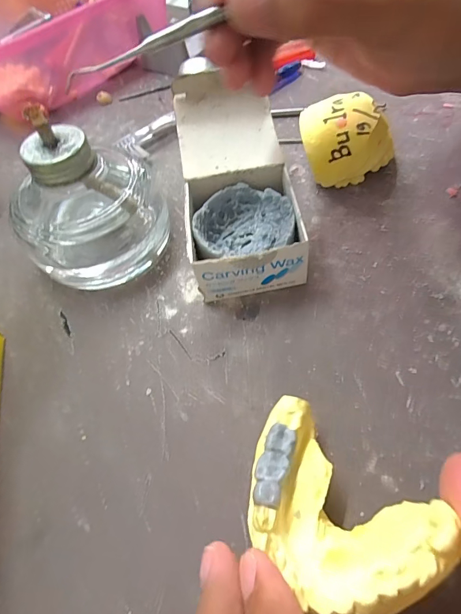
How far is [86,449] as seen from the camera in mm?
168

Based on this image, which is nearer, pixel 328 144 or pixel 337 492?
pixel 337 492

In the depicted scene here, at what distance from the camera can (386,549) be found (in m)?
0.121

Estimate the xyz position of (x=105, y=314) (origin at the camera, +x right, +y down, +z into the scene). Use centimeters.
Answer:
(-6.3, 0.2, 19.9)

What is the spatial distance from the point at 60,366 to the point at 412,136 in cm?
25.3

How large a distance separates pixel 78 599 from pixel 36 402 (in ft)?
0.248

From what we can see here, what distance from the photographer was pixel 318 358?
0.570 feet

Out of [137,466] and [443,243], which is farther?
[443,243]

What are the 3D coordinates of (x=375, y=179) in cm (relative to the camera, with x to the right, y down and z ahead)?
(9.1, -8.0, 22.0)

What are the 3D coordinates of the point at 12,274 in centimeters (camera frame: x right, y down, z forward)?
(-12.2, -2.0, 21.9)

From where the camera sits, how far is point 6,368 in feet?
0.629

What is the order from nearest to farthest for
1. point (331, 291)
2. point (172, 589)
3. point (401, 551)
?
point (401, 551) → point (172, 589) → point (331, 291)

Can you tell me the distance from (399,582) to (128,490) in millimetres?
98

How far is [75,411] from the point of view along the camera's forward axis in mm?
176

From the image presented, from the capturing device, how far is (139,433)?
16.8cm

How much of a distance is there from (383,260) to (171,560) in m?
0.158

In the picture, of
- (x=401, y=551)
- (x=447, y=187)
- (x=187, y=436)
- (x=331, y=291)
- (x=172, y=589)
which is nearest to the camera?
(x=401, y=551)

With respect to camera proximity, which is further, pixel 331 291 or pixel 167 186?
pixel 167 186

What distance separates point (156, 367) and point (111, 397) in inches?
0.89

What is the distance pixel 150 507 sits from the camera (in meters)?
0.155

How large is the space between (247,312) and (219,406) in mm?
46

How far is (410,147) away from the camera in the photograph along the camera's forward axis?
0.230 meters

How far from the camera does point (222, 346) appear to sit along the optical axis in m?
0.182
